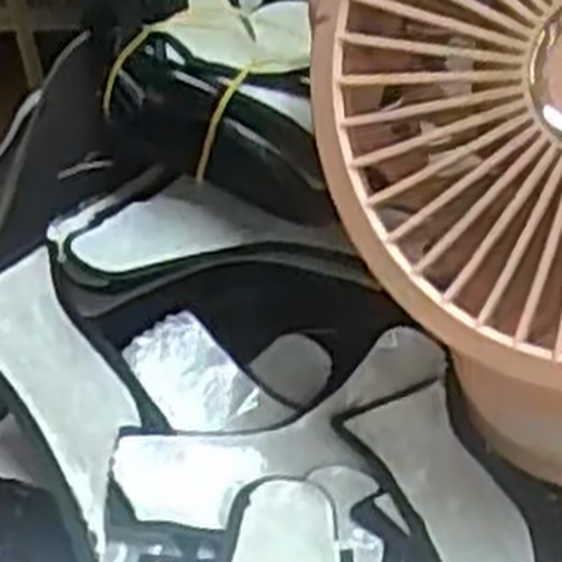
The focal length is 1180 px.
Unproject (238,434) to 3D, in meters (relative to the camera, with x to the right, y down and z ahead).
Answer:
(-0.011, 0.040, 0.305)

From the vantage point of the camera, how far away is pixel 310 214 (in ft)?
1.00

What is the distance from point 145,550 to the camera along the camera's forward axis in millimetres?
289

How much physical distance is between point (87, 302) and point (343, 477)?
80mm

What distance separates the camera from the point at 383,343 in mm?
318

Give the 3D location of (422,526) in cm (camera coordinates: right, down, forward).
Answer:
(3.5, 6.0, 28.5)

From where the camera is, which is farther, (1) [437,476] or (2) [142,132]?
(2) [142,132]

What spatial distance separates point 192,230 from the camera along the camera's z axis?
12.45 inches

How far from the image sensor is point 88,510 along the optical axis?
11.71 inches

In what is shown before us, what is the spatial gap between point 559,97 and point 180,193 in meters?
0.13

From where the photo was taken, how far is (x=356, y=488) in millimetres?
292

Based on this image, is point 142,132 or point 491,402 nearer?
point 491,402

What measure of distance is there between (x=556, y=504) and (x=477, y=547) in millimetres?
29

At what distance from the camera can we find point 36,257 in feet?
1.01

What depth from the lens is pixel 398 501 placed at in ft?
0.95

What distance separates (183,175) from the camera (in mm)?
322

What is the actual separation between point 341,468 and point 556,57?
12.1cm

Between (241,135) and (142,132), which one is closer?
(241,135)

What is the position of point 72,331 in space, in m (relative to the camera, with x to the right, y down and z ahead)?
(-0.053, 0.013, 0.310)
